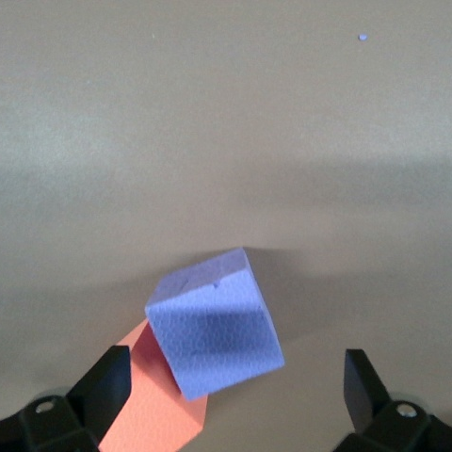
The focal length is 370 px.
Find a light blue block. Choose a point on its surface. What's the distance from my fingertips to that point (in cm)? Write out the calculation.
Where the fingertips would meet: pixel (238, 368), depth: about 16.4 cm
Light blue block: pixel (206, 311), depth: about 19.1 cm
Forward = object depth - fingertip depth = 19.1 - 16.4 = 2.7 cm
Right of the fingertips: about -1.8 cm
Down from the fingertips: about -2.0 cm
Distance = sqrt(forward^2 + right^2 + down^2) = sqrt(2.7^2 + (-1.8)^2 + (-2.0)^2) = 3.8 cm
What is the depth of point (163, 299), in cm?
19.2
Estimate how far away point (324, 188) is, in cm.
24.6
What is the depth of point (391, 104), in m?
0.24
